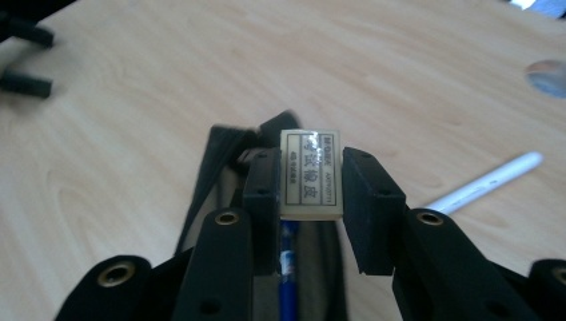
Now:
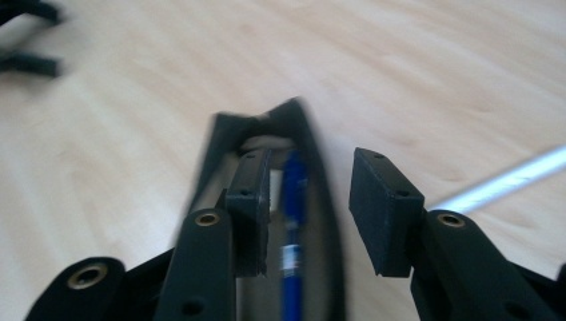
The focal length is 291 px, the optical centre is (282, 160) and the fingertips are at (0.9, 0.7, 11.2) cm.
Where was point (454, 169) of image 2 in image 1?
[433, 176]
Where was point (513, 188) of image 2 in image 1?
[484, 191]
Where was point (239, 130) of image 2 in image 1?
[236, 142]
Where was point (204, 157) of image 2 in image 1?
[204, 167]
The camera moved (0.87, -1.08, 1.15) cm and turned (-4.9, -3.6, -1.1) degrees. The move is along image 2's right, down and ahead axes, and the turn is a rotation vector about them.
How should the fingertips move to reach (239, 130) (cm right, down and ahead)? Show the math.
In image 1: (236, 142)
Lens distortion: small
Corrected for the turn = (236, 142) rotated by (4.9, 3.6, 1.1) degrees = (255, 116)
Parallax in x = 255 - 239 = 16 px
Pixels from centre = 255 - 282 = -27 px
Depth = (focal length * move right - pixels from centre * move ahead) / parallax = (291 * 0.87 - (-27) * 1.15) / 16 = (253.17 - (-31.05)) / 16 = 284.22 / 16 = 17.8 cm
Right of the camera = (x - centre x) * depth / focal length = (239 - 282) * 17.8 / 291 = -2.6 cm
Down from the camera = (y - centre y) * depth / focal length = (130 - 160) * 17.8 / 291 = -1.8 cm
Offset = (right, down, depth) - fingertips = (-2.6, -1.8, 17.8) - (0.9, 0.7, 11.2) = (-3.5, -2.5, 6.6) cm
Between the fingers? no
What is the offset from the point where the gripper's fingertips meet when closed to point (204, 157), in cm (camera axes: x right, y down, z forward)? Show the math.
In image 1: (204, 167)
Lens distortion: small
Corrected for the turn = (204, 167) rotated by (4.9, 3.6, 1.1) degrees = (223, 141)
Parallax in x = 223 - 204 = 19 px
Pixels from centre = 223 - 282 = -59 px
Depth = (focal length * move right - pixels from centre * move ahead) / parallax = (291 * 0.87 - (-59) * 1.15) / 19 = (253.17 - (-67.85)) / 19 = 321.02 / 19 = 16.9 cm
Right of the camera = (x - centre x) * depth / focal length = (204 - 282) * 16.9 / 291 = -4.5 cm
Down from the camera = (y - centre y) * depth / focal length = (157 - 160) * 16.9 / 291 = -0.2 cm
Offset = (right, down, depth) - fingertips = (-4.5, -0.2, 16.9) - (0.9, 0.7, 11.2) = (-5.4, -0.9, 5.7) cm
Between the fingers? no
